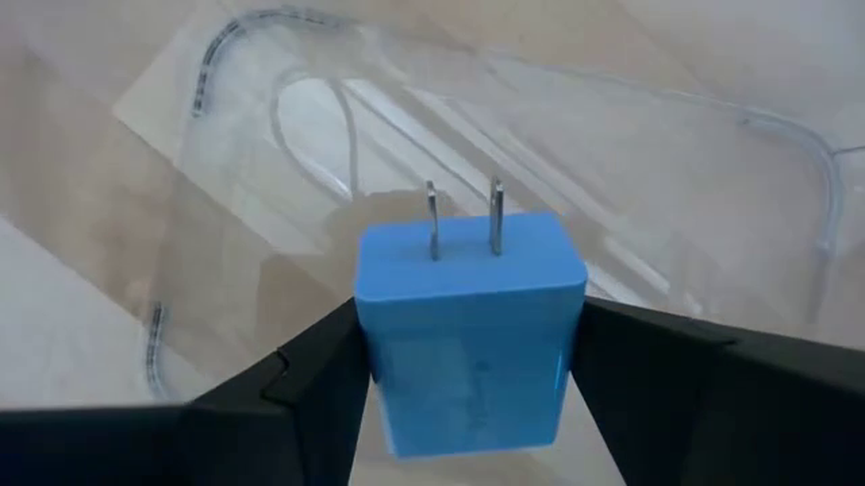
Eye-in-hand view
width of the light-blue plug block @ (466, 315)?
0.041 metres
The light-blue plug block @ (466, 315) is how far from the camera?
0.083 metres
